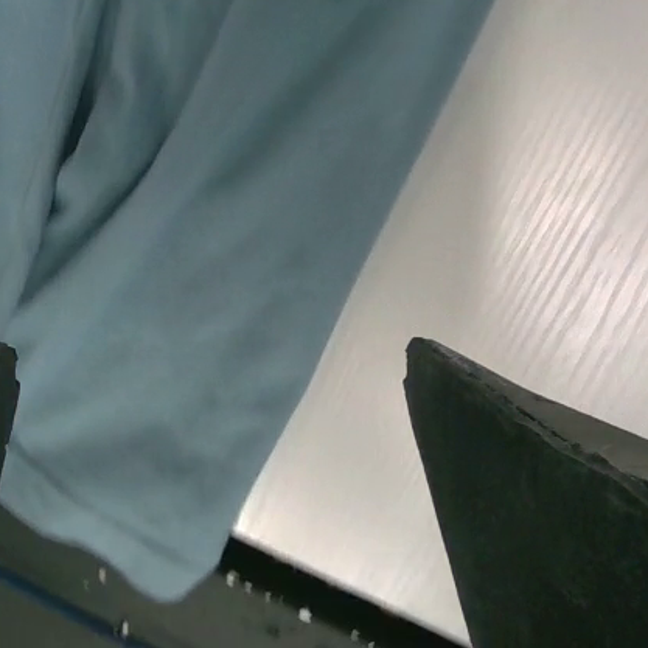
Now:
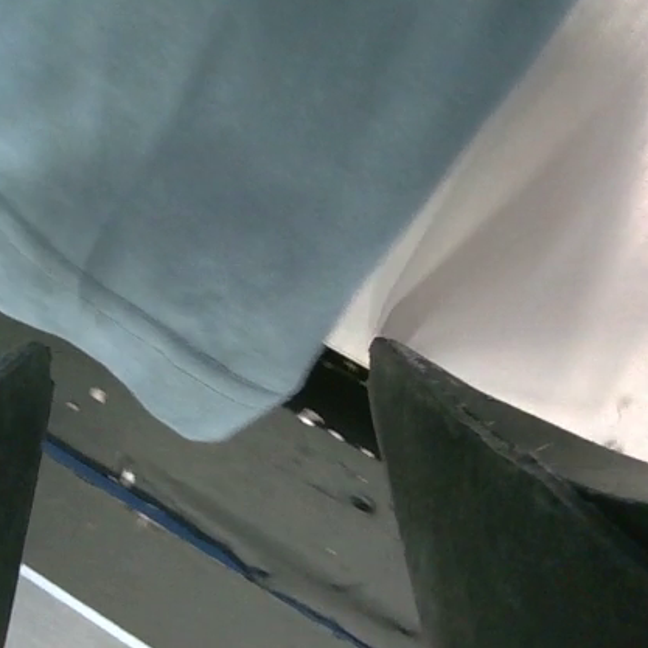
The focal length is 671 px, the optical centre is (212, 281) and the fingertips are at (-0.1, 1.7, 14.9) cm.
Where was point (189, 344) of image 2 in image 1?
[153, 541]
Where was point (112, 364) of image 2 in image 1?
[110, 557]
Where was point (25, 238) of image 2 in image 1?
[55, 488]
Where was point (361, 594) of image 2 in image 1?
out of view
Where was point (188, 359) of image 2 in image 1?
[154, 550]
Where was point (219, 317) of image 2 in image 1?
[169, 526]
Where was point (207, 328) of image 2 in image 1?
[162, 533]
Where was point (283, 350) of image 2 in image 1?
[206, 541]
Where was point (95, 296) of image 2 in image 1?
[98, 519]
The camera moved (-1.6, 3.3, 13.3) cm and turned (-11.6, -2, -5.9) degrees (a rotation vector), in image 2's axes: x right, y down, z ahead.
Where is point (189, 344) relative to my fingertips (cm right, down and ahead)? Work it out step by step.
Match in image 1: (153, 541)
Lens distortion: too large to triangulate
Estimated depth: about 15.2 cm
Right of the camera = (x - centre x) * depth / focal length = (189 - 212) * 15.2 / 671 = -0.5 cm
Down from the camera = (y - centre y) * depth / focal length = (344 - 281) * 15.2 / 671 = 1.4 cm
From the fingertips = (right, down, depth) - fingertips = (-0.5, 1.4, 15.2) - (-0.1, 1.7, 14.9) = (-0.4, -0.3, 0.3) cm
Would closing now pinch that exact spot? yes
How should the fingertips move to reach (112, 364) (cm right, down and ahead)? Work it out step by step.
Match in image 1: (110, 557)
Lens distortion: small, but the point shifts too little to triangulate reliably
Estimated depth: about 16.6 cm
Right of the camera = (x - centre x) * depth / focal length = (112 - 212) * 16.6 / 671 = -2.5 cm
Down from the camera = (y - centre y) * depth / focal length = (364 - 281) * 16.6 / 671 = 2.1 cm
From the fingertips = (right, down, depth) - fingertips = (-2.5, 2.1, 16.6) - (-0.1, 1.7, 14.9) = (-2.4, 0.4, 1.7) cm
Would closing now pinch that exact spot? maybe
